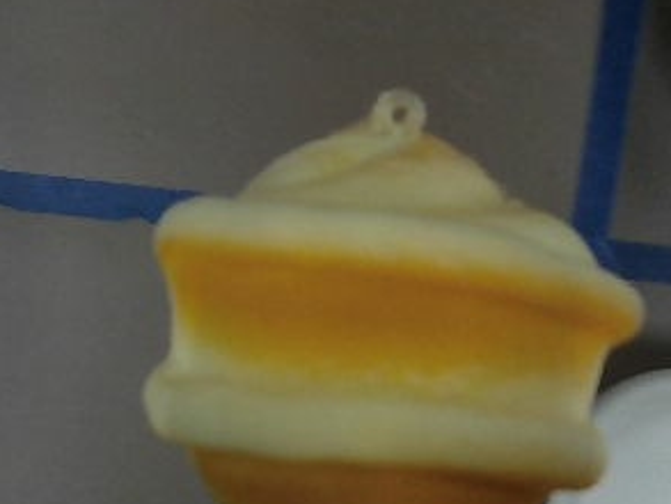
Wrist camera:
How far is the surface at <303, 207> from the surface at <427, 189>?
1.7 cm

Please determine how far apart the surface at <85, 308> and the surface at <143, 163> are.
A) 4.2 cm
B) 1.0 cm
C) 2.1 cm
A)

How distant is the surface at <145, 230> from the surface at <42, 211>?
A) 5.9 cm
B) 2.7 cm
B)

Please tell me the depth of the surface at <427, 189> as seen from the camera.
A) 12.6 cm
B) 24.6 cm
A)

